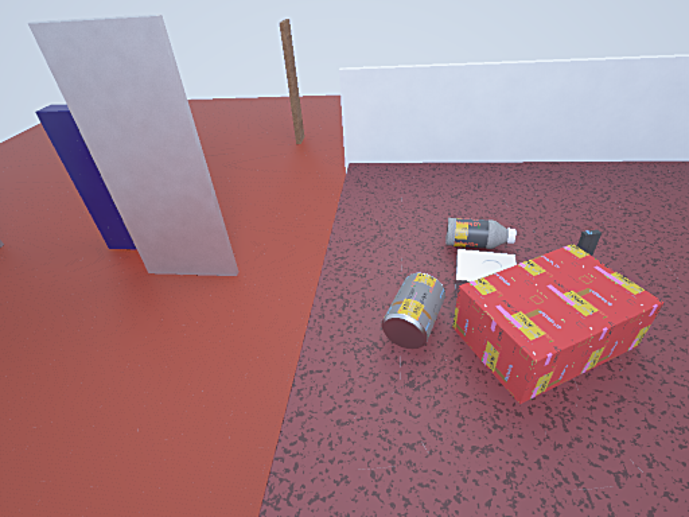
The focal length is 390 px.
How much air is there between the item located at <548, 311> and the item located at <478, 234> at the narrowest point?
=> 11.4 cm
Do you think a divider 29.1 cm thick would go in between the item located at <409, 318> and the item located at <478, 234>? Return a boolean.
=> false
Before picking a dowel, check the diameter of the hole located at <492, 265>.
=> 3.4 cm
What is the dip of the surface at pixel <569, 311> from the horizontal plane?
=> 0°
